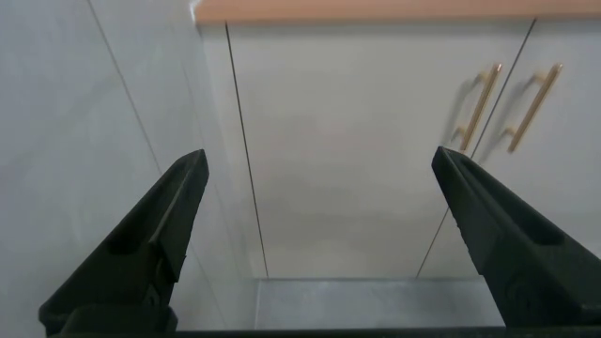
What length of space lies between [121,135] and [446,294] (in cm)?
96.8

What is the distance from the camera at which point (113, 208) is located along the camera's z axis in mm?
240

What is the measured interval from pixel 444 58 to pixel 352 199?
30.3 centimetres

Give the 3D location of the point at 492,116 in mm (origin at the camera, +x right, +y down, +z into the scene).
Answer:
(309, -91, 480)

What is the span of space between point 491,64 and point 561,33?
0.084m

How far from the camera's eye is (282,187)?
0.591m

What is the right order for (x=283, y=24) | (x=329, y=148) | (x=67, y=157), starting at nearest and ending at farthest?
(x=67, y=157) → (x=283, y=24) → (x=329, y=148)

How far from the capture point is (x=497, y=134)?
50.1 centimetres

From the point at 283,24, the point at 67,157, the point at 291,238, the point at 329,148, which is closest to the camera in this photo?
the point at 67,157

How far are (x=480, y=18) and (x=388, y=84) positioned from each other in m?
0.134

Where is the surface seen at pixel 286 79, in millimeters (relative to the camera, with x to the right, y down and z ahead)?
(-17, -138, 442)

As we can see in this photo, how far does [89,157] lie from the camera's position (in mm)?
214

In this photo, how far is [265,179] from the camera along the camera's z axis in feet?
1.895

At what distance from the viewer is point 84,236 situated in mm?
210

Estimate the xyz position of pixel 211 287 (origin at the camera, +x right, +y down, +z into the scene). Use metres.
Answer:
(-0.136, 0.177, 0.474)

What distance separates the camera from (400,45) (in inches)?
15.96

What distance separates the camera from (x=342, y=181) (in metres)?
0.581

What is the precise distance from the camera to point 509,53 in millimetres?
409

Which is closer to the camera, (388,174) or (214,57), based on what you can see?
(214,57)

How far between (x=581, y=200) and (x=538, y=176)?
5.23 inches

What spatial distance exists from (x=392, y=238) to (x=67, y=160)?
64.7cm

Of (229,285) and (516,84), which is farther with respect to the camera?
(229,285)

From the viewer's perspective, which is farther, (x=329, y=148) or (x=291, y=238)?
(x=291, y=238)
